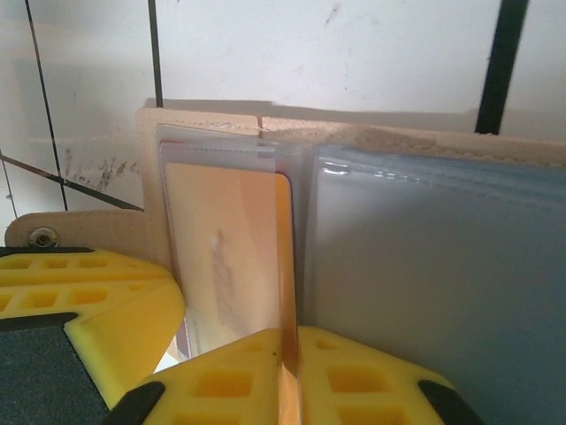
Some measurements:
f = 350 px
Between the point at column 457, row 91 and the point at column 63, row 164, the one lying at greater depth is the point at column 63, row 164.
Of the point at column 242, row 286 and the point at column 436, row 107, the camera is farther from the point at column 242, row 286.
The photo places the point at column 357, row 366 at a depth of 0.070 meters.
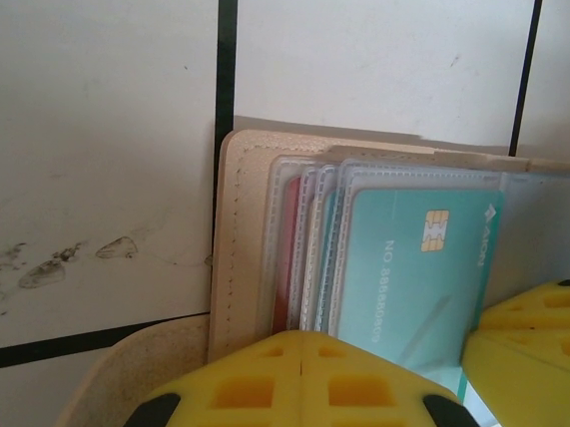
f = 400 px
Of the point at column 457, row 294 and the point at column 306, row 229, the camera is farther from the point at column 457, row 294.
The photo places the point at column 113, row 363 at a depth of 0.081 meters.
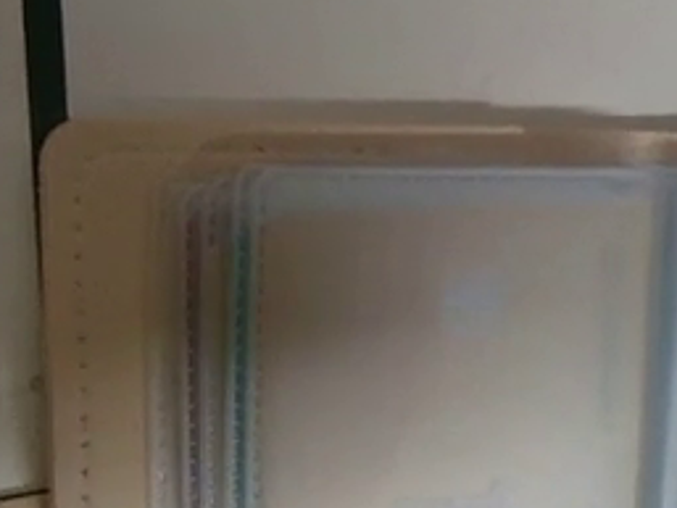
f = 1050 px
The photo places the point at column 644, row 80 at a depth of 0.145 meters.
